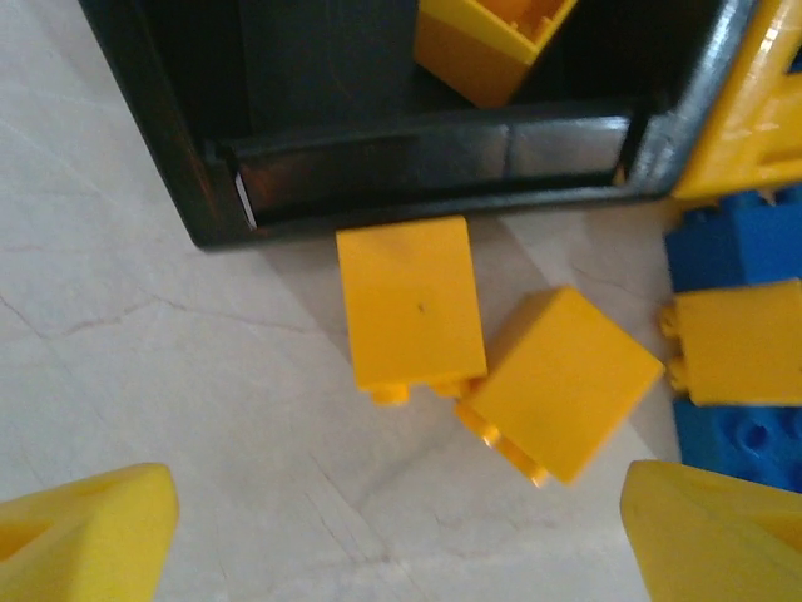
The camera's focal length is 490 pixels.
Relative to where the gripper currently aims, the black bin at column 426, row 164 lies 0.007 m to the right and 0.051 m up.
The along-axis distance from the fingertips to the black bin at column 426, row 164 works out to 0.048 m.
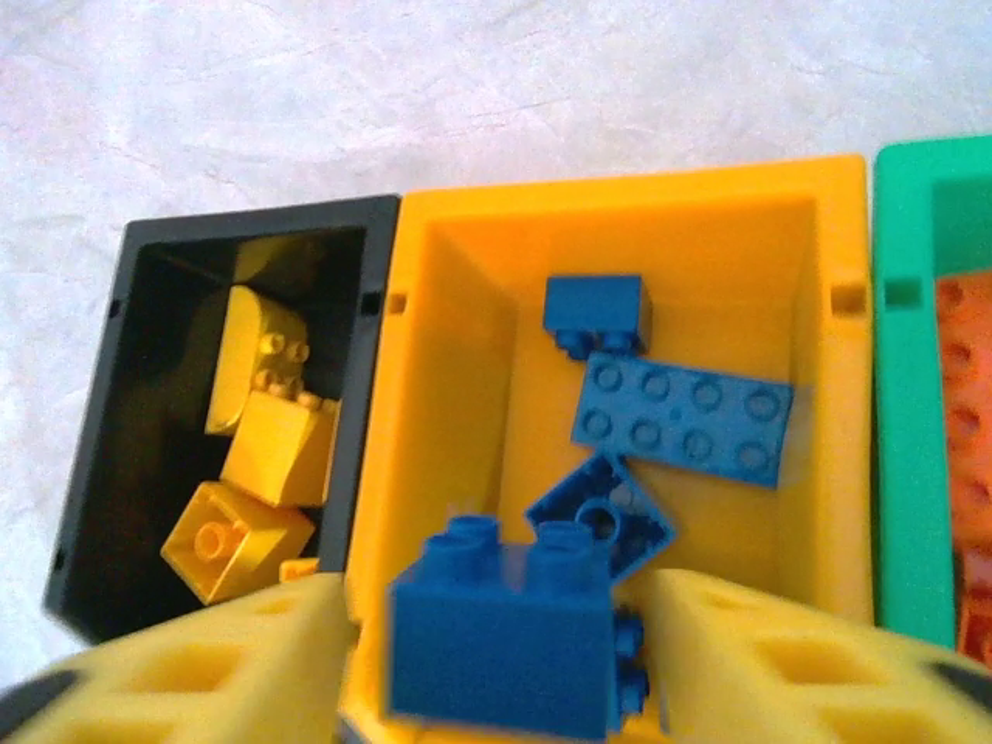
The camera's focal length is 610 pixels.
Relative to where the gripper currently aims, the chunky blue two-stud brick at column 504, row 653 lies 0.001 m to the right and 0.002 m down.
